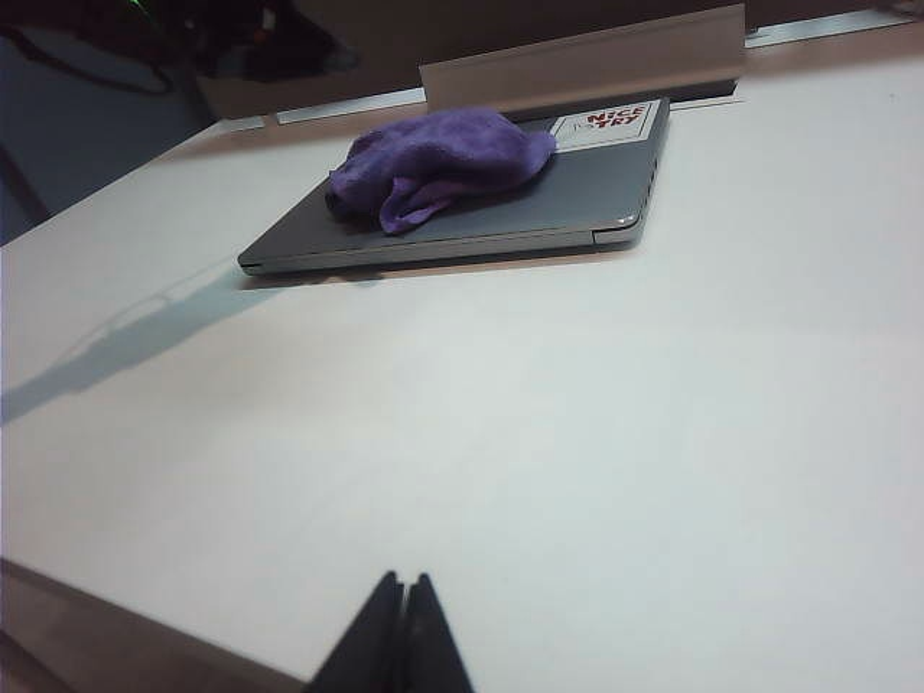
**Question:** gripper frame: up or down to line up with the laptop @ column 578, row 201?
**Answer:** Down.

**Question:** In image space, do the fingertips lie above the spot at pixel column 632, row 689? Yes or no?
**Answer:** Yes.

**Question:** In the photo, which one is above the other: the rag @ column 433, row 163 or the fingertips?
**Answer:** The rag @ column 433, row 163.

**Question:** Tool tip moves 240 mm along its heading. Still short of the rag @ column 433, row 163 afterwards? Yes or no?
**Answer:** Yes.

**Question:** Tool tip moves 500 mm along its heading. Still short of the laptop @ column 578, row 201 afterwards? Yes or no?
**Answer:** No.

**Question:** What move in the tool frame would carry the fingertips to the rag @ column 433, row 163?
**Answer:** Left: 27 mm, down: 58 mm, forward: 419 mm.

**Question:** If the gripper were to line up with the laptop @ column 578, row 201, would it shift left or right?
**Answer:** right

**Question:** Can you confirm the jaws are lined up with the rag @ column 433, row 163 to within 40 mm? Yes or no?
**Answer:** No.

